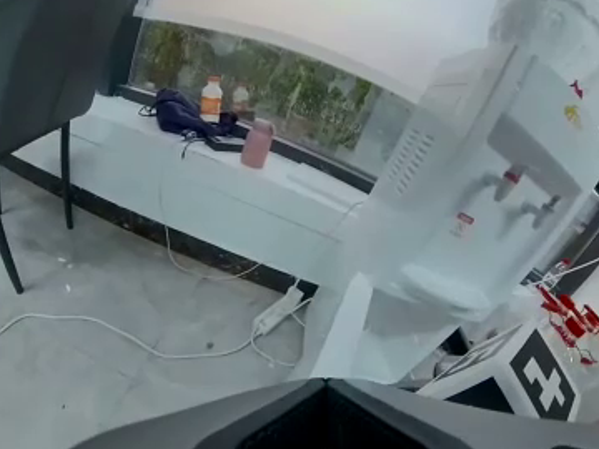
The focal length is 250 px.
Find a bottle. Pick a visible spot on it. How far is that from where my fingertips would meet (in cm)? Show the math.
Where the fingertips would meet: pixel (350, 371), depth ≈ 11.0 cm
Bottle: pixel (258, 143), depth ≈ 67.6 cm
Forward = object depth − fingertip depth = 67.6 − 11.0 = 56.6 cm
Right of the fingertips ≈ -22.2 cm
Down from the fingertips ≈ -37.8 cm
Total distance = √(forward² + right² + down²) = √(56.6² + (-22.2)² + (-37.8)²) = 71.6 cm
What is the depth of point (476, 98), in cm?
29.3
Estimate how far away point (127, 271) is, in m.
0.662
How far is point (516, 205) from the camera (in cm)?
38.2
